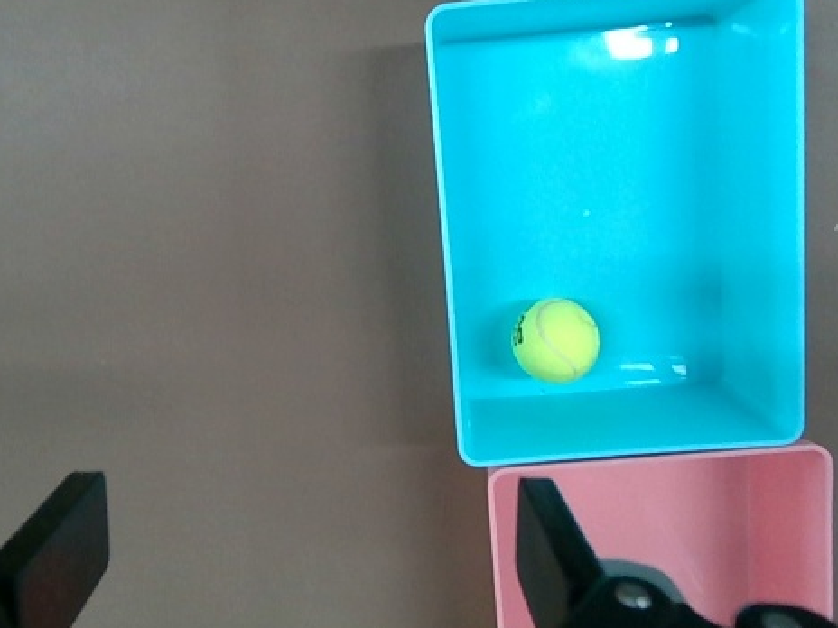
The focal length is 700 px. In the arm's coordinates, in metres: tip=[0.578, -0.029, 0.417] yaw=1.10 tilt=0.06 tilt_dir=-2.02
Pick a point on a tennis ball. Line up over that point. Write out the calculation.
Tennis ball: pixel (553, 336)
Where the gripper would land: (377, 253)
Error right in the image ≈ 0.131 m
Error up in the image ≈ -0.055 m
Image right, in the arm's axes = (cos(yaw), sin(yaw)) = (cos(1.10), sin(1.10)) = (0.454, 0.891)
Image up, in the arm's axes = (-sin(yaw), cos(yaw)) = (-0.891, 0.454)
Move = error right · image right + error up · image up = 0.131 · (0.454, 0.891) + (-0.055) · (-0.891, 0.454) = (0.108, 0.092) m
New position = tip + move = (0.578, -0.029) + (0.108, 0.092) = (0.686, 0.063) m
Length of the move = √(0.108² + 0.092²) = 0.142 m
Lined up before the move (within 0.02 m)? 0.142 ≥ 0.02, so no
